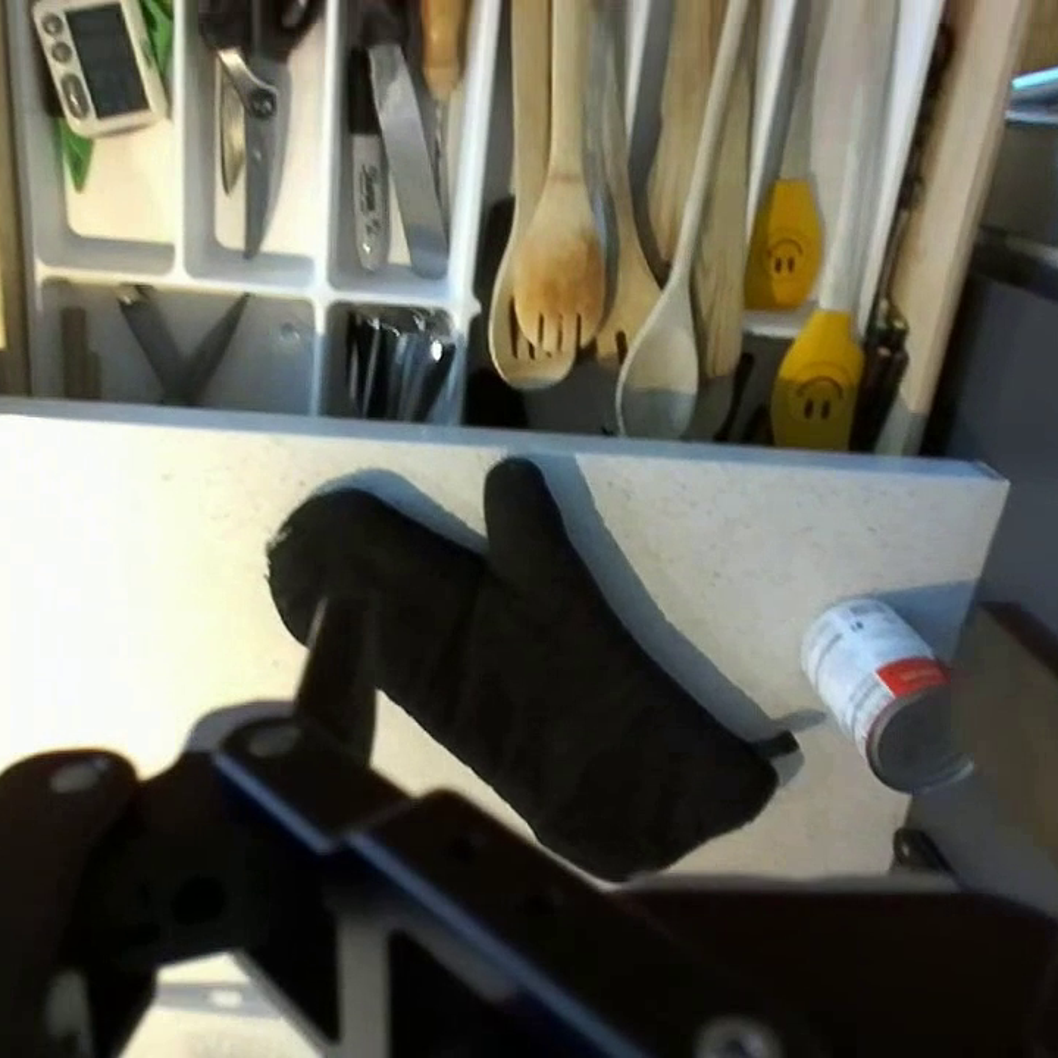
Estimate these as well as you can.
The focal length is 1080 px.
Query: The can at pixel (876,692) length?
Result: 0.128 m.
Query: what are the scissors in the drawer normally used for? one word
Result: Cutting
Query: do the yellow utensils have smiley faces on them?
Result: Yes, they do.
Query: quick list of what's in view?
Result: An open drawer with scissors, a digital timer, a marker and wooden utensils, plus a dark mitt and a can on the white surface.
